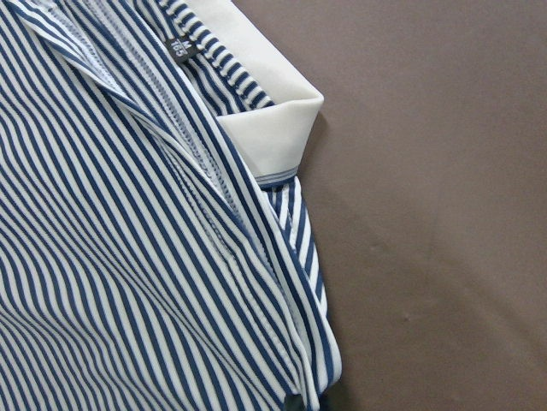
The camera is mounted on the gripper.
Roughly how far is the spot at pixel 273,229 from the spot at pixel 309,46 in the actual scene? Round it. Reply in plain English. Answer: Somewhere around 10cm.
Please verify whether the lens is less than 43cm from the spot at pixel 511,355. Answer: yep
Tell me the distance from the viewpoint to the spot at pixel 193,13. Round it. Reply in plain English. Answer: The camera is 22cm from the spot at pixel 193,13.
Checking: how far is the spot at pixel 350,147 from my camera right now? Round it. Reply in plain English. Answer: About 20cm.
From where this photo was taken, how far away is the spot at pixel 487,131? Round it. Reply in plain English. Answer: Looks like 19cm.
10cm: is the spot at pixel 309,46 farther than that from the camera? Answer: yep
